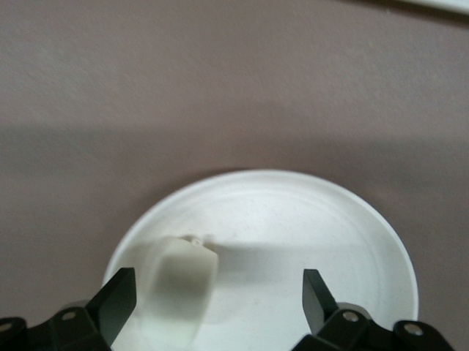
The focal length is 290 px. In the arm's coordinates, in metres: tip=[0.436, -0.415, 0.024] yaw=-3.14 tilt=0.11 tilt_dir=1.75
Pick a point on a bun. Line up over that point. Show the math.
Bun: pixel (183, 274)
Going straight down, the gripper lands at: (219, 274)
Error right in the image ≈ -0.021 m
Error up in the image ≈ 0.004 m
Image right, in the arm's axes = (cos(yaw), sin(yaw)) = (cos(-3.14), sin(-3.14)) = (-1.000, -0.002)
Image up, in the arm's axes = (-sin(yaw), cos(yaw)) = (0.002, -1.000)
Move = error right · image right + error up · image up = -0.021 · (-1.000, -0.002) + 0.004 · (0.002, -1.000) = (0.021, -0.004) m
Goal = tip + move = (0.436, -0.415) + (0.021, -0.004) = (0.457, -0.419) m
Distance to move = √(0.021² + (-0.004)²) = 0.021 m
Lined up to begin with (within 0.02 m)? 0.021 ≥ 0.02, so no
